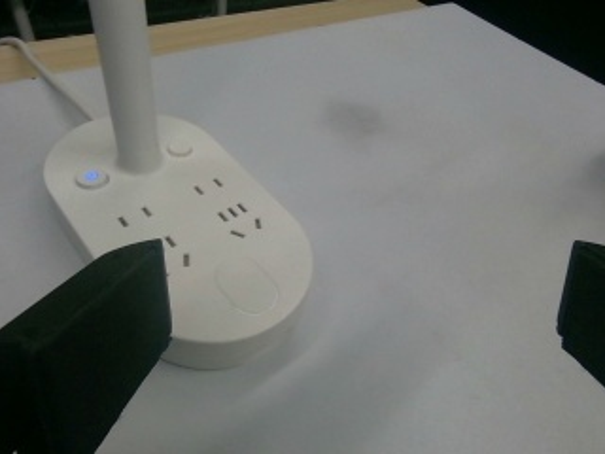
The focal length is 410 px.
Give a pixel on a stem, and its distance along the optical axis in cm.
<127, 86>, 20 centimeters

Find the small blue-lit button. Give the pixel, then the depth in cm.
<91, 176>, 23 centimeters

